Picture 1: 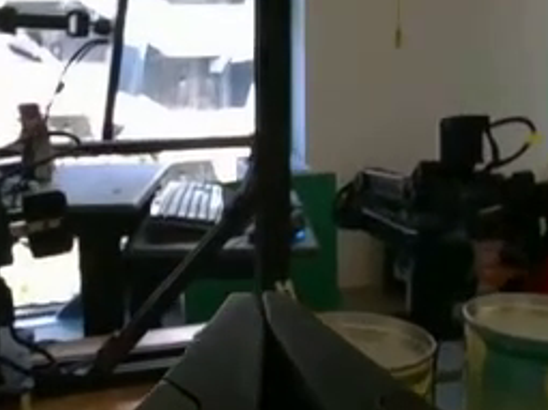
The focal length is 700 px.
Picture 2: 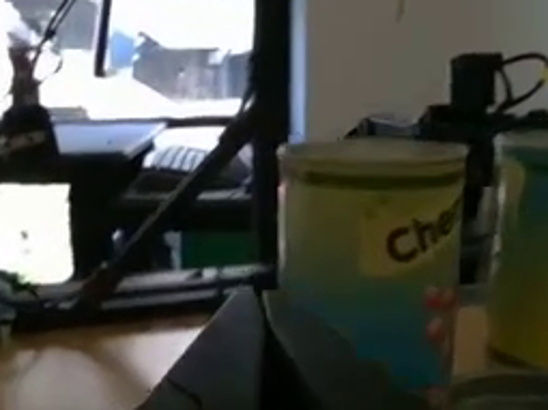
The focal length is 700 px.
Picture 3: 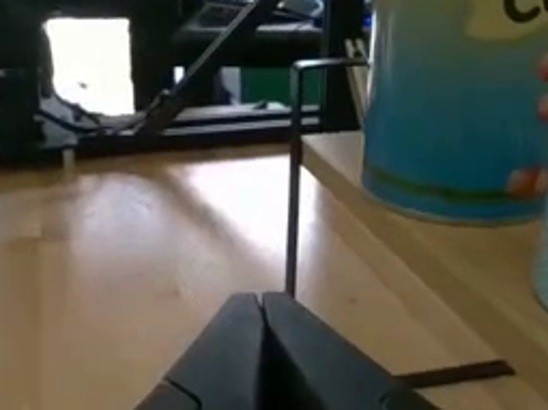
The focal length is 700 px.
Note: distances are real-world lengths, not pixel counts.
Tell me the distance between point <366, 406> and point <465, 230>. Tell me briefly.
The distance is about 17 cm.
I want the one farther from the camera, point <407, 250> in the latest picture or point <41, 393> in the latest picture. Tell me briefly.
That would be point <41, 393> in the latest picture.
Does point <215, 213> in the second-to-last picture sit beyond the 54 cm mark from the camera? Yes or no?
yes
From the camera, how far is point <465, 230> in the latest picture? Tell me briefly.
That's 23 cm.
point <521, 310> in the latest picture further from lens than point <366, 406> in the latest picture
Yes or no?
yes
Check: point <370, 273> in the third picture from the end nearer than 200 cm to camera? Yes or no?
no
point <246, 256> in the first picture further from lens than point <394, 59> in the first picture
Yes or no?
no
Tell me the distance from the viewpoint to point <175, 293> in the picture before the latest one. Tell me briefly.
Approximately 85 cm.
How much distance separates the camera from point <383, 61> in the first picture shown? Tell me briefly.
338 cm from the camera.
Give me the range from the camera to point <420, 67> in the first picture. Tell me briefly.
Close to 342 cm.
